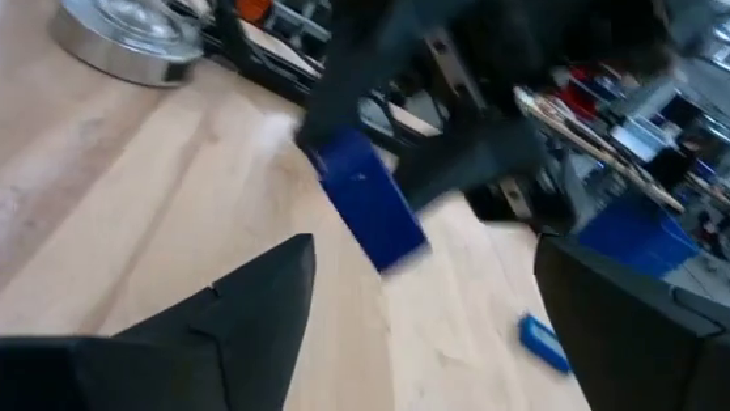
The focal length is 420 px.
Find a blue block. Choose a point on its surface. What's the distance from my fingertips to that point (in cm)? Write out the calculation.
Where the fingertips would meet: at (423, 248), depth ≈ 10.9 cm
Blue block: at (356, 177), depth ≈ 11.4 cm
Ahead = object depth − fingertip depth = 11.4 − 10.9 = 0.5 cm
Right of the fingertips ≈ -1.8 cm
Down from the fingertips ≈ -1.8 cm
Straight-line distance = √(ahead² + right² + down²) = √(0.5² + (-1.8)² + (-1.8)²) = 2.6 cm
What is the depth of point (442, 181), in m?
0.153
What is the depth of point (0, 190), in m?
0.240
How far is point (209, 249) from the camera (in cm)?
29.2
